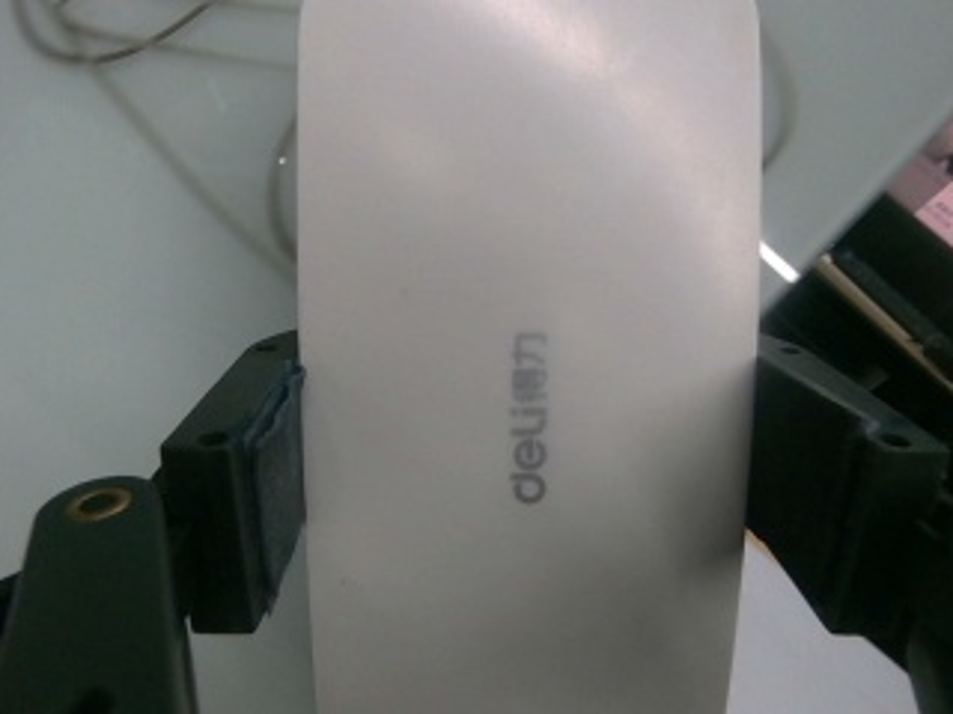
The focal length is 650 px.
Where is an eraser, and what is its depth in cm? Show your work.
Pixel: (522, 224)
Edges: (302, 357), (754, 357)
Span in the image = 754 − 302 = 452 px
Real span ≈ 6.2 cm
Depth = focal length × real span / span in the image = 650 × 6.2 / 452 = 8.9 cm
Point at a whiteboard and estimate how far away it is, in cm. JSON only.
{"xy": [16, 254], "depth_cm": 13.0}
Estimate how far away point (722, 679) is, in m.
0.092
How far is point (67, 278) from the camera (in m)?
0.130
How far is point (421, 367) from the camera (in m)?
0.088
